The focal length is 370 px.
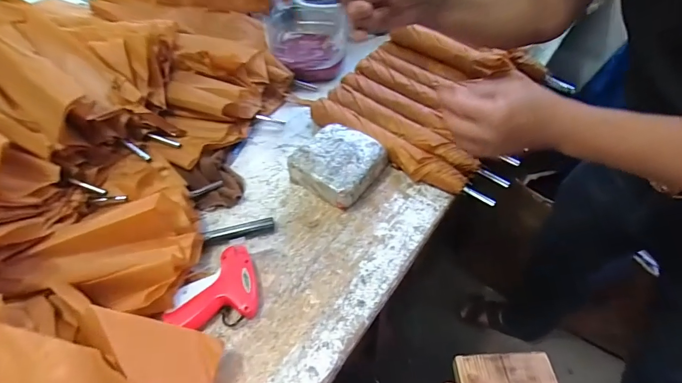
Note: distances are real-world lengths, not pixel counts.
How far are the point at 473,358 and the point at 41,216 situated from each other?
652mm

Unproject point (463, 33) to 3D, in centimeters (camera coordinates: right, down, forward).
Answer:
(19.4, -25.0, 59.3)

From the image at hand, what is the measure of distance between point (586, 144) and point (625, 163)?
1.54 inches

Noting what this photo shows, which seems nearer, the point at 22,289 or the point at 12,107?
the point at 22,289

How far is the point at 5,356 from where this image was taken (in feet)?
1.187

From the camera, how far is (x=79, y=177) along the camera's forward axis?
1.781ft

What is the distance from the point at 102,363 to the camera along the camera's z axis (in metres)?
0.386

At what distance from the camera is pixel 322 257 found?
532mm

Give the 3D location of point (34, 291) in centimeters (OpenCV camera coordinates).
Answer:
(-39.0, 12.7, 47.6)

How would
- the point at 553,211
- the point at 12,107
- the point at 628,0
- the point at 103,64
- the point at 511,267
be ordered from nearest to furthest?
the point at 628,0 < the point at 12,107 < the point at 103,64 < the point at 553,211 < the point at 511,267

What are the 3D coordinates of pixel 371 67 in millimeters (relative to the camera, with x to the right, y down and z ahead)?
(59, -238, 716)

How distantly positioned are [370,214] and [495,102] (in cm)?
24.9

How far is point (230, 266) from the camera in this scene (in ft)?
1.635

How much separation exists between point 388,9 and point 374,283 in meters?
0.354

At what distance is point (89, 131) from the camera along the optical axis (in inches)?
21.47

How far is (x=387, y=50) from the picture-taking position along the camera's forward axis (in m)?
0.757

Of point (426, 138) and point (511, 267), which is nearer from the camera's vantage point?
point (426, 138)

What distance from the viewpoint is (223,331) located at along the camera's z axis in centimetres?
47.2

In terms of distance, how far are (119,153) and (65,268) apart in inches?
8.01

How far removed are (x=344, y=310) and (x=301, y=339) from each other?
0.065 meters

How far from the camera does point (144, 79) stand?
608 mm

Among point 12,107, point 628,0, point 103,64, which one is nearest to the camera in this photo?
point 628,0
